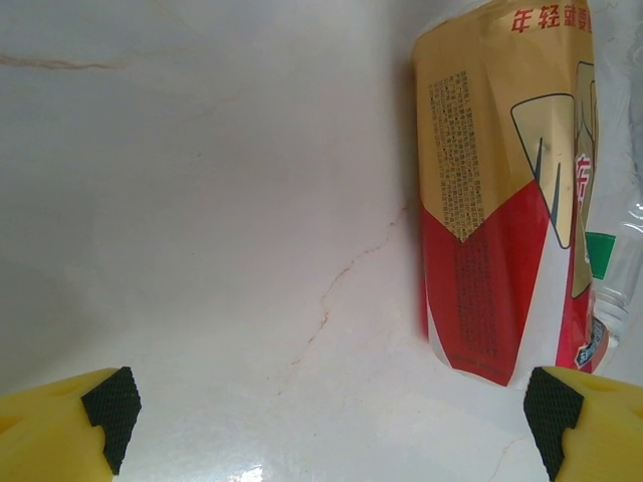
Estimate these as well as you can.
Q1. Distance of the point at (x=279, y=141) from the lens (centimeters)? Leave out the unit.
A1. 14

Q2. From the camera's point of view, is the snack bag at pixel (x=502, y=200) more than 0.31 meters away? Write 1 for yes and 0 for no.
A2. 0

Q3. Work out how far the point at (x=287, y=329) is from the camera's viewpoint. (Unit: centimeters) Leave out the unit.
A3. 14

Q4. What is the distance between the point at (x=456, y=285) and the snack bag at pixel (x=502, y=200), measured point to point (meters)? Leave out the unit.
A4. 0.04

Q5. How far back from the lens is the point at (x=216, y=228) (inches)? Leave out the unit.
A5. 5

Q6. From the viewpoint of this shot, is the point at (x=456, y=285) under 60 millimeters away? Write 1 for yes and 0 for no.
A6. 0

